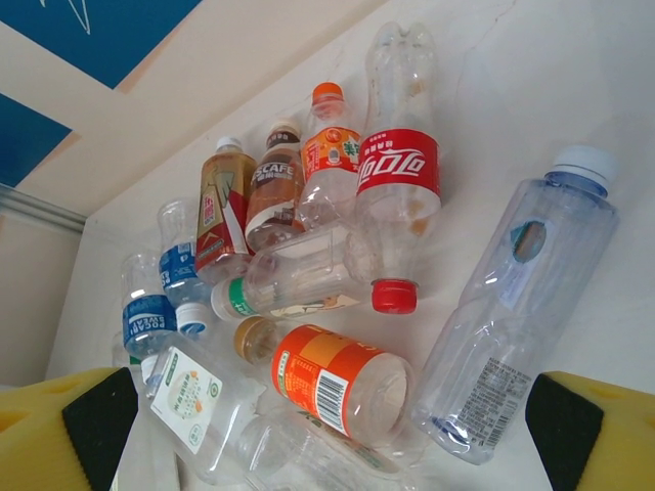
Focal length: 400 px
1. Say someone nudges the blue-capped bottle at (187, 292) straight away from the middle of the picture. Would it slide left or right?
left
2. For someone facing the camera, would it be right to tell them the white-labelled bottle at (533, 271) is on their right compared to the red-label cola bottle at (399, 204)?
no
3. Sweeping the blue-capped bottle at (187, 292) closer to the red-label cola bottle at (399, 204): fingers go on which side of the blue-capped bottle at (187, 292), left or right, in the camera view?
left
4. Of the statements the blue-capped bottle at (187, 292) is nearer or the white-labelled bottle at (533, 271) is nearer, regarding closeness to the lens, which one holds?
the white-labelled bottle is nearer
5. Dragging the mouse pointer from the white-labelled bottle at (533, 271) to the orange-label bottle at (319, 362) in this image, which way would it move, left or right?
left
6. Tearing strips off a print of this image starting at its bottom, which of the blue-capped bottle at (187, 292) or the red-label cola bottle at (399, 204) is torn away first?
the blue-capped bottle
